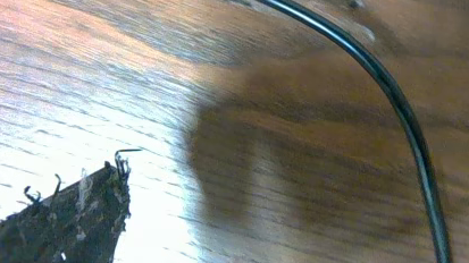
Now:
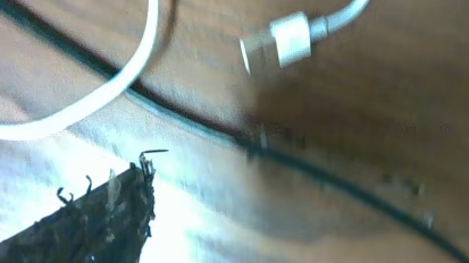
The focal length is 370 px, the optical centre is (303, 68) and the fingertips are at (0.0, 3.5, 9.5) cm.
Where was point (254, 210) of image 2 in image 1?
[175, 34]
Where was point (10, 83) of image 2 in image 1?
out of view
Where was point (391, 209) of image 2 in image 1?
[326, 24]
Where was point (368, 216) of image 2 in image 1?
[302, 36]
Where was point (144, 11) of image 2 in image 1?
out of view
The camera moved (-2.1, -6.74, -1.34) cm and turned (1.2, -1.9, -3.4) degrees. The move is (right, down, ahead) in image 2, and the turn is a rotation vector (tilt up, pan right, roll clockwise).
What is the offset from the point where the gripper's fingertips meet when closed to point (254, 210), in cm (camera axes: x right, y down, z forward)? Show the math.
Match in image 1: (175, 34)
Lens distortion: small
Corrected for the turn = (175, 34) rotated by (-1.2, 1.9, 3.4) degrees = (191, 35)
Shift in y = 35 - 210 = -175 px
Pixels from centre = 35 - 68 = -33 px
Depth = (focal length * move down - pixels from centre * move ahead) / shift = (370 * (-6.74) - (-33) * (-1.34)) / (-175) = (-2493.8 - 44.22) / (-175) = -2538.02 / (-175) = 14.5 cm
Right of the camera = (x - centre x) * depth / focal length = (254 - 303) * 14.5 / 370 = -1.9 cm
Down from the camera = (y - centre y) * depth / focal length = (210 - 68) * 14.5 / 370 = 5.6 cm
From the fingertips = (right, down, depth) - fingertips = (-1.9, 5.6, 14.5) - (0.0, 3.5, 9.5) = (-1.9, 2.1, 5.0) cm
Would closing now pinch that exact spot? no
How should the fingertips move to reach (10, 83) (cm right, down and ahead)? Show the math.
Match in image 1: out of view, so can't triangulate
Estimated depth ~ 14.2 cm
Right of the camera ~ -11.4 cm
Down from the camera ~ 0.6 cm
From the fingertips = (right, down, depth) - fingertips = (-11.4, 0.6, 14.2) - (0.0, 3.5, 9.5) = (-11.4, -2.9, 4.7) cm
Would closing now pinch that exact spot? no
